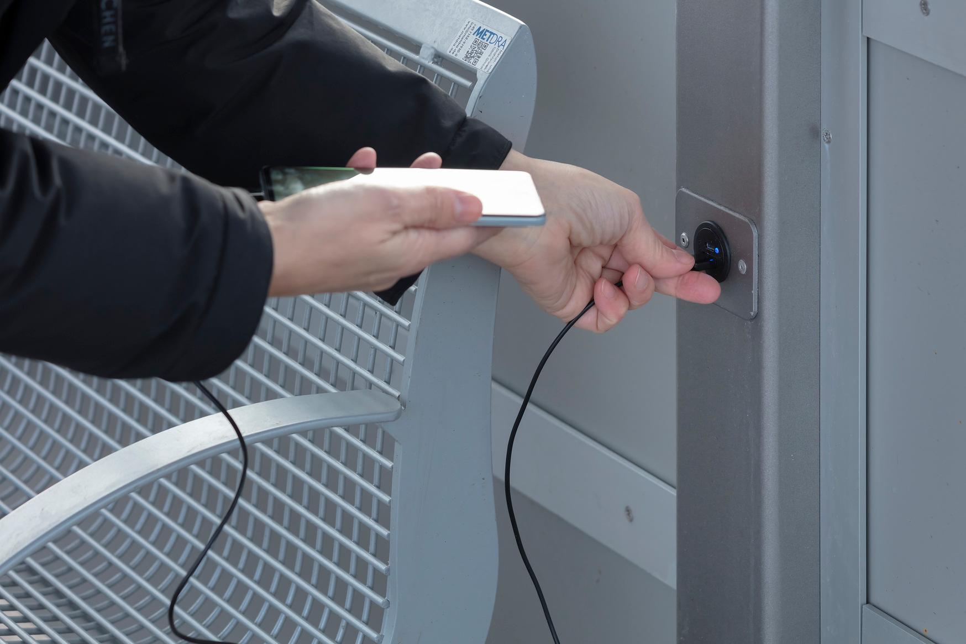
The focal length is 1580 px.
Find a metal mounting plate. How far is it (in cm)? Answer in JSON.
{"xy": [738, 242], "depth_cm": 83.8}
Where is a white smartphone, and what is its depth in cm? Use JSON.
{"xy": [481, 184], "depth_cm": 81.8}
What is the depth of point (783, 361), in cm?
83.5
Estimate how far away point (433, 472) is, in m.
0.936
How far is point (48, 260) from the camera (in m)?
0.723
